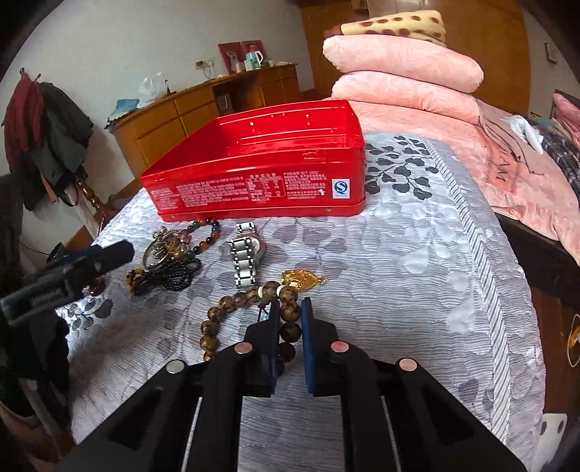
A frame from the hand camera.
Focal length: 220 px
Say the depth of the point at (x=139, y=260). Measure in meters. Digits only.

0.212

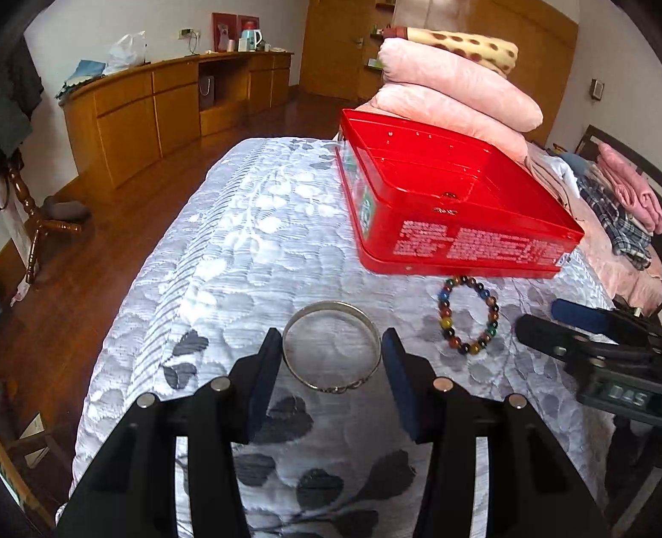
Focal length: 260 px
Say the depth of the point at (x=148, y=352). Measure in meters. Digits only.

0.120

